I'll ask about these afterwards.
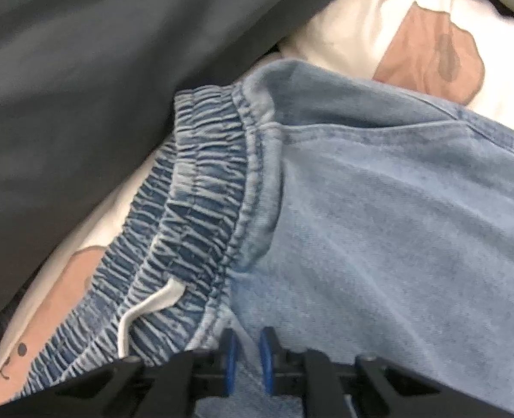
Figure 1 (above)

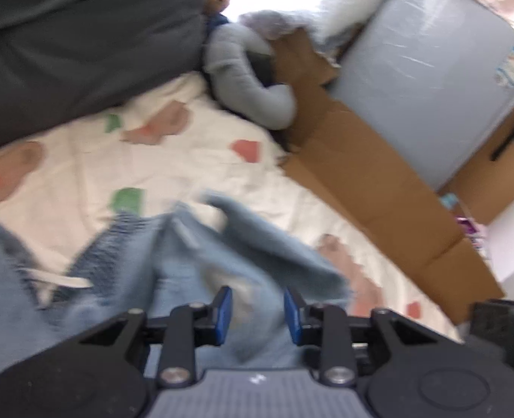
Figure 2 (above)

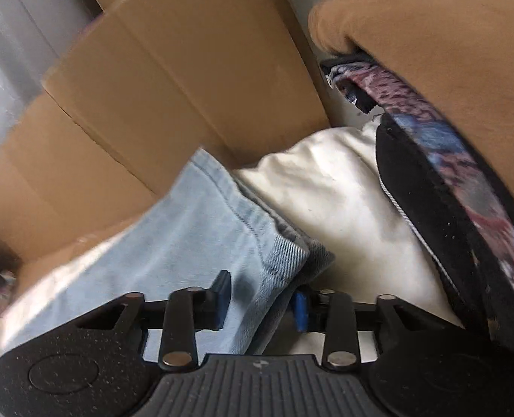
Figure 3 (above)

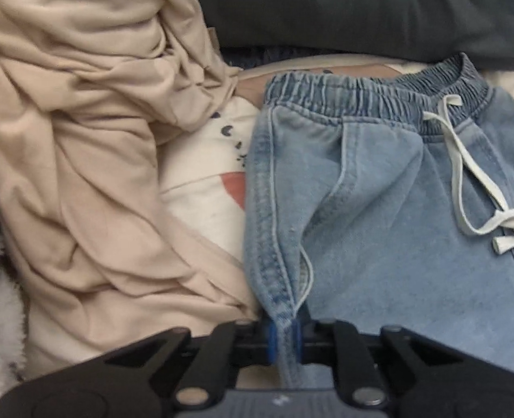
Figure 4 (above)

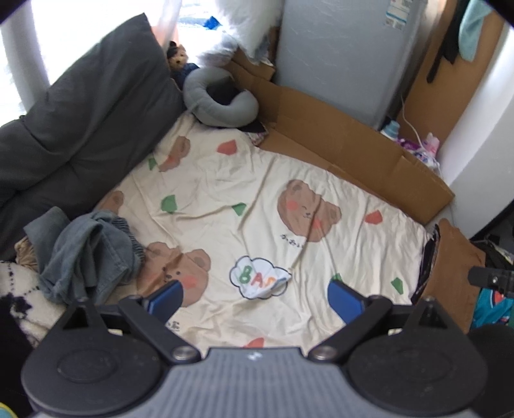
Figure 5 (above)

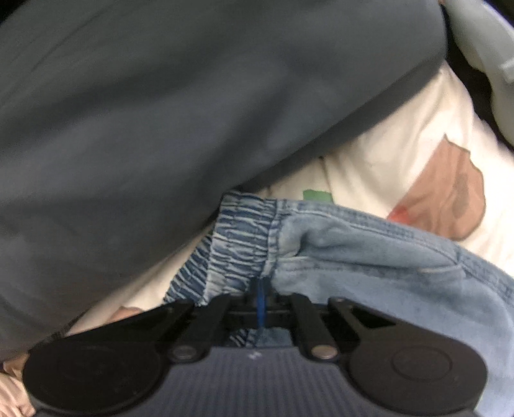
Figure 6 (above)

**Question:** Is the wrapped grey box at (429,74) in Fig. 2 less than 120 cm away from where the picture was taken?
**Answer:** yep

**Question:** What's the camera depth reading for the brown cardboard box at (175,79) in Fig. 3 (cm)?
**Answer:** Depth: 24.1 cm.

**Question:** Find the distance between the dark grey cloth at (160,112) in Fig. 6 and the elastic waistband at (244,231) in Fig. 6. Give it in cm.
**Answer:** Just about 8.4 cm.

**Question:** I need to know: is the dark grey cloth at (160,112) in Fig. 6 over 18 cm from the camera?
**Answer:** nope

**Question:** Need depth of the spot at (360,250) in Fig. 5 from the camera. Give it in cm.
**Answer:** Somewhere near 67.2 cm.

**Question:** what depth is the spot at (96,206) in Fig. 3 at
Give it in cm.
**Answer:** 38.3 cm or so.

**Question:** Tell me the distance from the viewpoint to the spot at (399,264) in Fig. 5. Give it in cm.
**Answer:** Depth: 65.3 cm.

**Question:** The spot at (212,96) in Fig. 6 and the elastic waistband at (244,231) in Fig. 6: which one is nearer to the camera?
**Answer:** I'd say the spot at (212,96) in Fig. 6.

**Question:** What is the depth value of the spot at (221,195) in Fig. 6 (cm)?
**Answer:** Somewhere near 14.7 cm.

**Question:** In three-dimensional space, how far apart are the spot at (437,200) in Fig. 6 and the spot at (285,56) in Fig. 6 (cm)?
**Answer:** They're about 17.2 cm apart.

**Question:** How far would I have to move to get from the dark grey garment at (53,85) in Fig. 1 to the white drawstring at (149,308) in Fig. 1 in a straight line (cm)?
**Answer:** It comes to 12.9 cm.

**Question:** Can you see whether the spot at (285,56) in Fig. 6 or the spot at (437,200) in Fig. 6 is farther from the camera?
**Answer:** That's the spot at (437,200) in Fig. 6.

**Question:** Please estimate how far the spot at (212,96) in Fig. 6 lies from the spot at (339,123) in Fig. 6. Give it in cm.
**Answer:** About 8.6 cm.

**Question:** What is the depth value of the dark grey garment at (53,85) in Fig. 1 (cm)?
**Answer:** Approximately 13.1 cm.

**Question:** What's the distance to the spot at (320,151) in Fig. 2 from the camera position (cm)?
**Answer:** That's 79.7 cm.

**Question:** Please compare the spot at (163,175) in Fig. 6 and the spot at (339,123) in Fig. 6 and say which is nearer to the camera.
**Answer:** The spot at (163,175) in Fig. 6.

